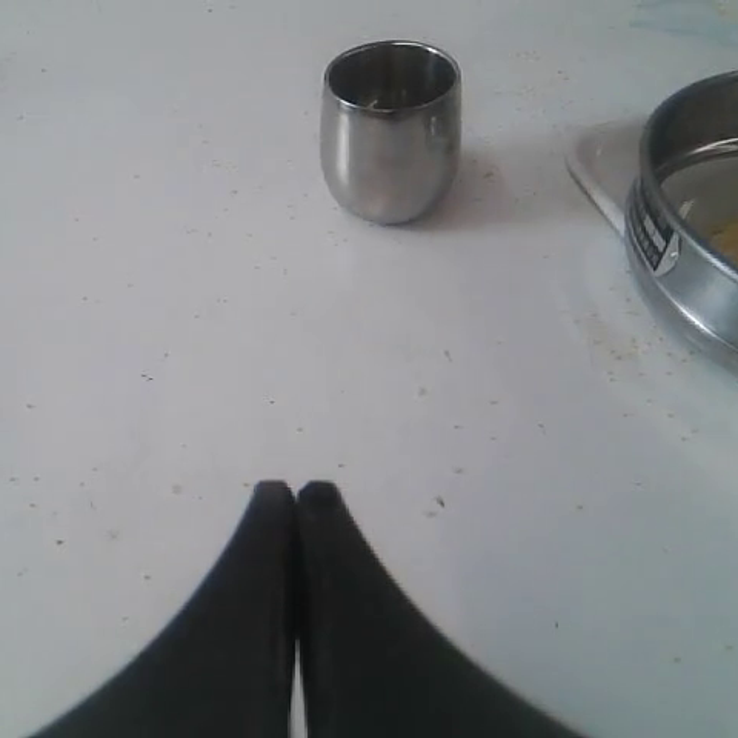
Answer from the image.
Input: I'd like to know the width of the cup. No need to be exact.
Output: 0.07 m
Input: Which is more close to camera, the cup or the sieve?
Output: The sieve
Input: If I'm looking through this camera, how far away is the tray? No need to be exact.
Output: 0.43 m
